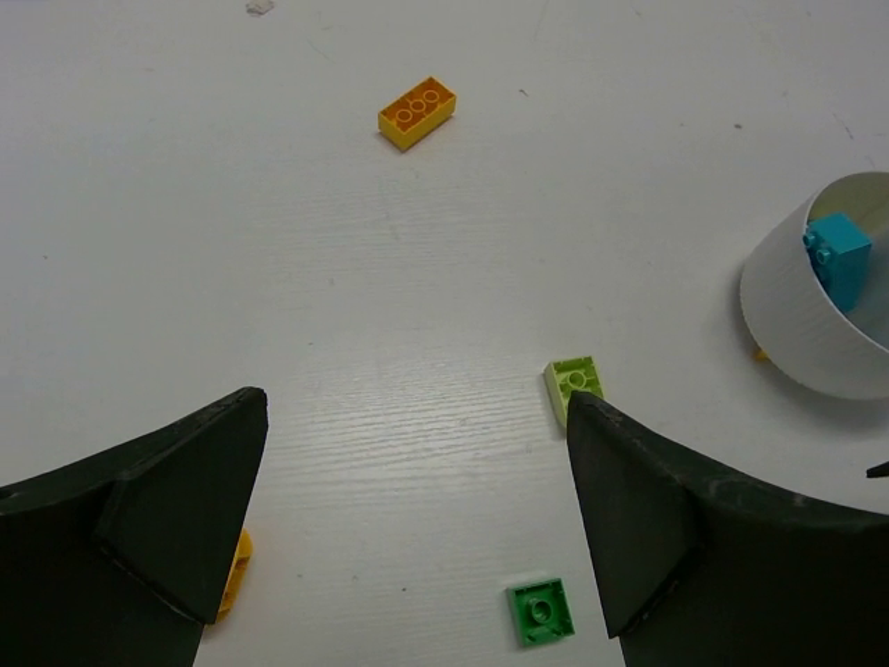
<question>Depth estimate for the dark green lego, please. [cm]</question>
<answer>Depth: 33.0 cm.</answer>
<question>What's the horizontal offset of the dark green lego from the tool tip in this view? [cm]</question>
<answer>Roughly 7.1 cm to the right for the dark green lego.</answer>
